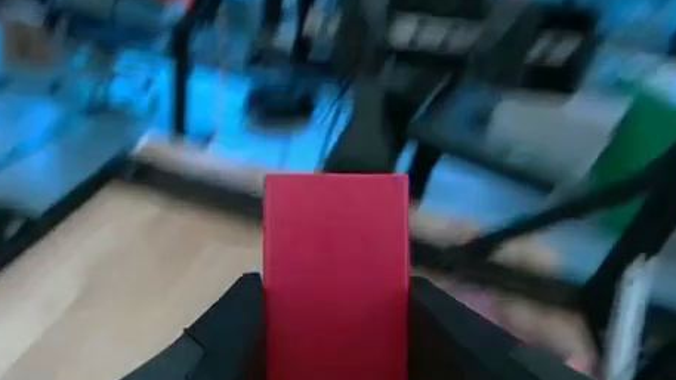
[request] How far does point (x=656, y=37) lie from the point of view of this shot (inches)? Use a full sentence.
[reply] The range from the camera to point (x=656, y=37) is 119.9 in.
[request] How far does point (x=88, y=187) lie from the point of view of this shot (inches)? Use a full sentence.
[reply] The range from the camera to point (x=88, y=187) is 26.6 in.
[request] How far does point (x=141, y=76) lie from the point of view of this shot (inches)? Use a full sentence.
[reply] The range from the camera to point (x=141, y=76) is 119.0 in.
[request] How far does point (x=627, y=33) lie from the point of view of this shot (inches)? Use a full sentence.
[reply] The range from the camera to point (x=627, y=33) is 121.1 in.
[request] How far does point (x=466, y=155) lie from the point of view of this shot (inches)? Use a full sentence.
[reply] The range from the camera to point (x=466, y=155) is 37.6 in.
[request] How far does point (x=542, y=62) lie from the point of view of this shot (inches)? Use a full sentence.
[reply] The range from the camera to point (x=542, y=62) is 13.2 in.
